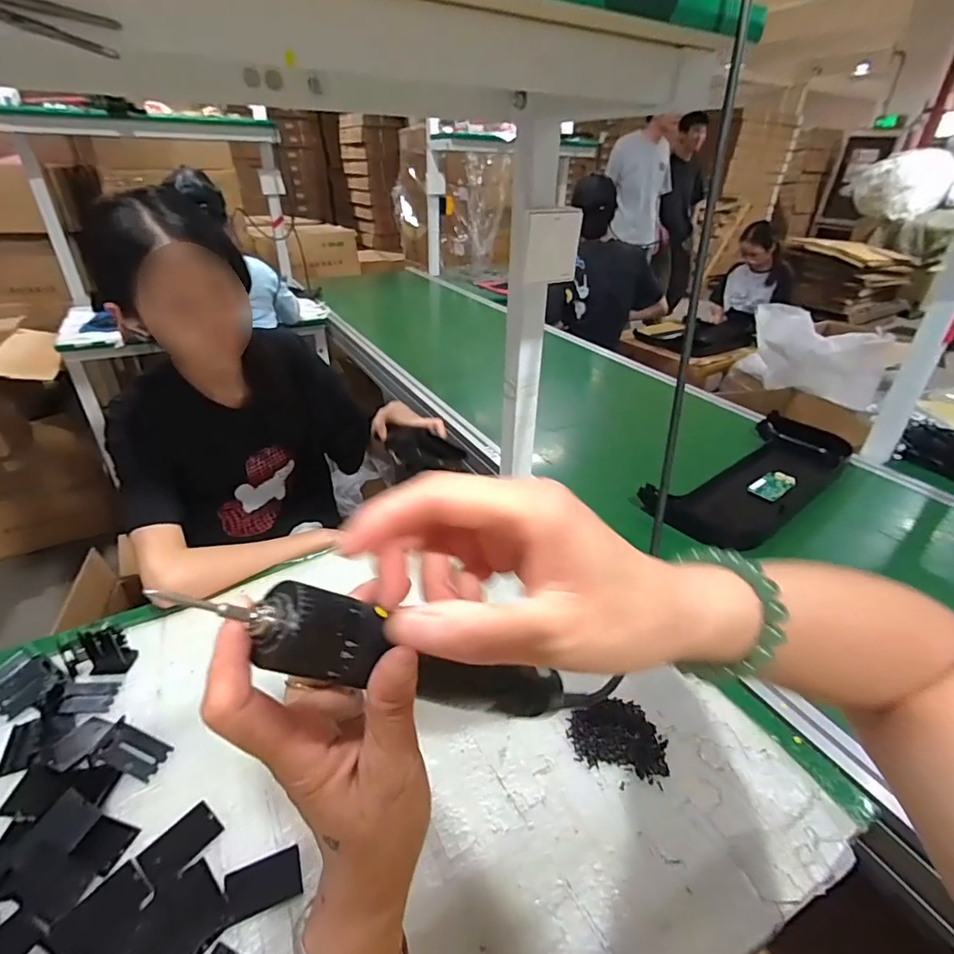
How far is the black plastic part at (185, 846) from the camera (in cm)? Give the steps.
Edges: (144, 876), (215, 815)
Real size ≈ 7.6 cm
Size in pixels = √((215 − 144)² + (876 − 815)²) = 94 px
Focal length ≈ 500 px
Distance = focal length × real size / size in pixels = 500 × 7.6 / 94 = 40.4 cm
